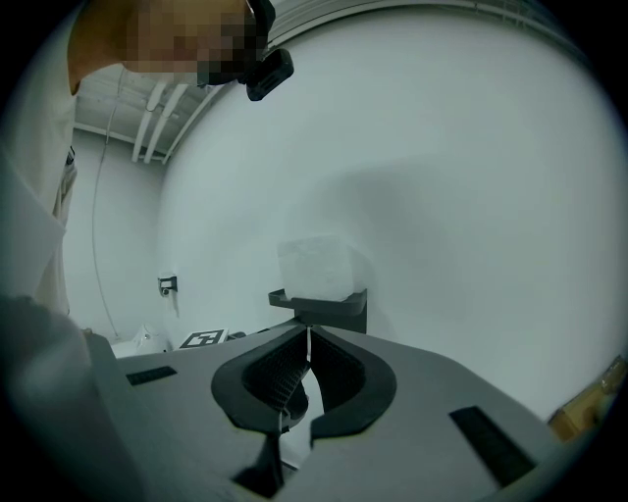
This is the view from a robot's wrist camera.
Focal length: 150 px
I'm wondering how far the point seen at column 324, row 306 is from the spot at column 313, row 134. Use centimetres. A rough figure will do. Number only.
40
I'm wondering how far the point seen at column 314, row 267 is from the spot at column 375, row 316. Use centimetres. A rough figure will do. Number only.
16
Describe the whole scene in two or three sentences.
A dark two-fingered gripper on a grey body points toward a plain pale wall, where a whitish block-like object sits on a small dark ledge. At the upper left, a person's arm reaches in, with pipes along the ceiling behind it. A bit of brown, box-like material shows at the lower right edge.
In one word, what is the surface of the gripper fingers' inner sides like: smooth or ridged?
Ridged
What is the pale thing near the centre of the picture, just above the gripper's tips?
It is a whitish, block-shaped object resting on a dark ledge.
